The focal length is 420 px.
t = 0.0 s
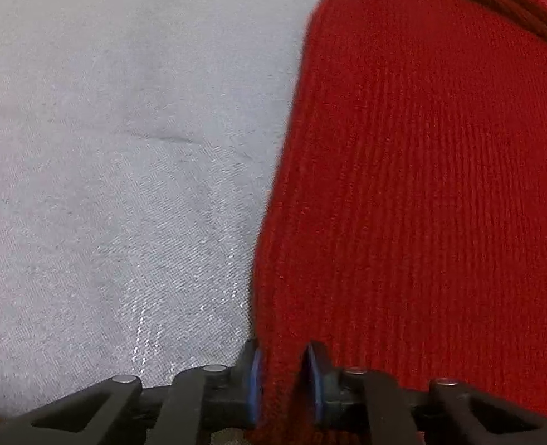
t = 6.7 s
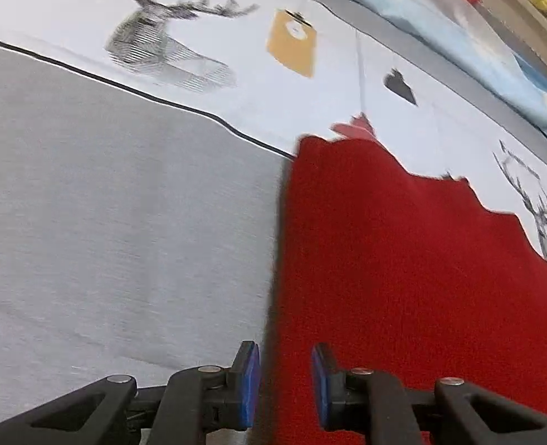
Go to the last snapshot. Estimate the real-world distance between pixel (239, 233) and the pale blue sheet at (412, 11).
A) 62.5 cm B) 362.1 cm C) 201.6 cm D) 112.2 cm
A) 62.5 cm
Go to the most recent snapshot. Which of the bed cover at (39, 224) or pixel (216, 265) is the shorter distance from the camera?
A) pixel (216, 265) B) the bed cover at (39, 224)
B) the bed cover at (39, 224)
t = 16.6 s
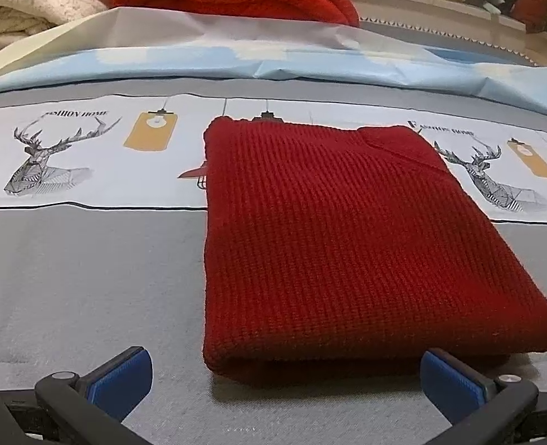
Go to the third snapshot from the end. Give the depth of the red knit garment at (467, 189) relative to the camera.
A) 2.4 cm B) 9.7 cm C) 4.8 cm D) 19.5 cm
D) 19.5 cm
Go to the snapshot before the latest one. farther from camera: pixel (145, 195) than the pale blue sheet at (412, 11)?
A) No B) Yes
A) No
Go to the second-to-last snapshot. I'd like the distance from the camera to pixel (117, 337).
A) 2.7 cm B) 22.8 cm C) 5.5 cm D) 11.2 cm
B) 22.8 cm
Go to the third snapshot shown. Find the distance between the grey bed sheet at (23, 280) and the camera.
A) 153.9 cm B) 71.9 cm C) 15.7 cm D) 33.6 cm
D) 33.6 cm
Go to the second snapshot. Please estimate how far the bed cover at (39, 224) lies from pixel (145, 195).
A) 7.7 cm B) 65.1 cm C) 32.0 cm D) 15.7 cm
A) 7.7 cm
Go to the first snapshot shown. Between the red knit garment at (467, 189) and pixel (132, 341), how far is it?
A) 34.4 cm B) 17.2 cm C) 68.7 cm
B) 17.2 cm
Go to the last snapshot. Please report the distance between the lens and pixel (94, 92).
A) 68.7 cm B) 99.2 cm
A) 68.7 cm
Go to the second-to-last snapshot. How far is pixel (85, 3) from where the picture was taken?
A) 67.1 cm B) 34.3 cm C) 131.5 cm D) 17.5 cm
B) 34.3 cm
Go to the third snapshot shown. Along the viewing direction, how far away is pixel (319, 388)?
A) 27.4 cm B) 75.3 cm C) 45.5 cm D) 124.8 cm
A) 27.4 cm
